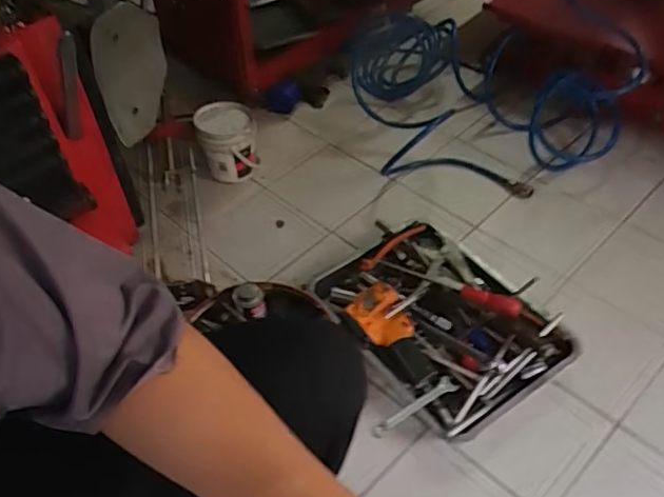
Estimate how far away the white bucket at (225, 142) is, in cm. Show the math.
Edges: (225, 101), (225, 183)
Real size ~ 16.7 cm
Size in the image = 183 - 101 = 82 px
Focal length ~ 590 px
Distance from the camera = focal length * real size / size in the image = 590 * 16.7 / 82 = 120.2 cm
